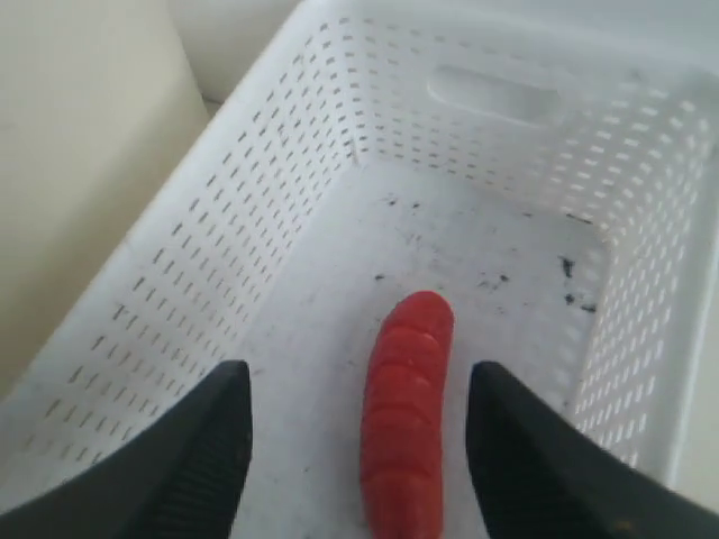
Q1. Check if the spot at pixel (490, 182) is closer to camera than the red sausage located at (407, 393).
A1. Nope.

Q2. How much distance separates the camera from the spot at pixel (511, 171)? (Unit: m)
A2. Roughly 0.236 meters.

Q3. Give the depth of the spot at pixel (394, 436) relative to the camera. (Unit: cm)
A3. Roughly 18.2 centimeters.

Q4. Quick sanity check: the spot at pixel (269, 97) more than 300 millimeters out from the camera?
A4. Nope.

